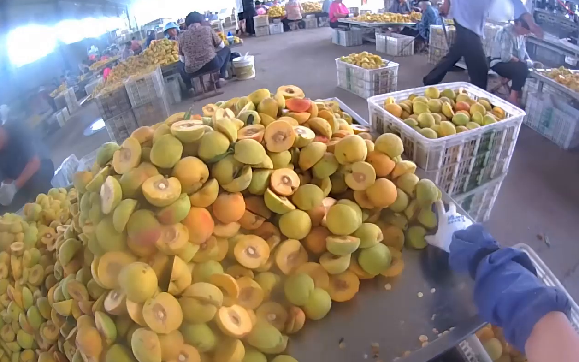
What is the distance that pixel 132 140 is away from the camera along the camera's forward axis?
1.571 ft

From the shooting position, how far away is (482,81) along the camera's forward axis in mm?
1517

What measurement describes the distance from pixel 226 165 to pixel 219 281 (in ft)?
0.658

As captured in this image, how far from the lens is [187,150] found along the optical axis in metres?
0.529

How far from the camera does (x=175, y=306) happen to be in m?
0.380

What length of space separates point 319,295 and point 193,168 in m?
0.317

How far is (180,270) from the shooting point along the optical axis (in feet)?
1.363

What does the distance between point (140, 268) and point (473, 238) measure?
1.767 feet

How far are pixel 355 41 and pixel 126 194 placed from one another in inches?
193.60

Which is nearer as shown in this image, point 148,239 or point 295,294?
point 148,239

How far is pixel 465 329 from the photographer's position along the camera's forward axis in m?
0.380

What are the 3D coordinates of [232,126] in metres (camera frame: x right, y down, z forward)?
(-0.109, -0.104, 0.530)

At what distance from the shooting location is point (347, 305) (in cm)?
53.2

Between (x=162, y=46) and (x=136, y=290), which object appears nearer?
(x=136, y=290)

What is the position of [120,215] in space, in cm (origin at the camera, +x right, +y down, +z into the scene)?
(-27.8, 5.0, 40.2)

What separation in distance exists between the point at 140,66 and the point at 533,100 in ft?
13.924

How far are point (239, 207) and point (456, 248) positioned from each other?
391 mm

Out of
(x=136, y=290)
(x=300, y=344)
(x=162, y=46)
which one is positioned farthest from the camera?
(x=162, y=46)

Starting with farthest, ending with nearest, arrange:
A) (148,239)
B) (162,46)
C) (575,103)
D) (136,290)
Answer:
(162,46)
(575,103)
(148,239)
(136,290)

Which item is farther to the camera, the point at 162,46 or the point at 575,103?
the point at 162,46

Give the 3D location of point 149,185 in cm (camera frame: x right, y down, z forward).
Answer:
(-23.6, 0.5, 43.6)

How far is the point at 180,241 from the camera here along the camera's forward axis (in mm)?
439

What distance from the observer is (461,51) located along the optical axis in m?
1.543
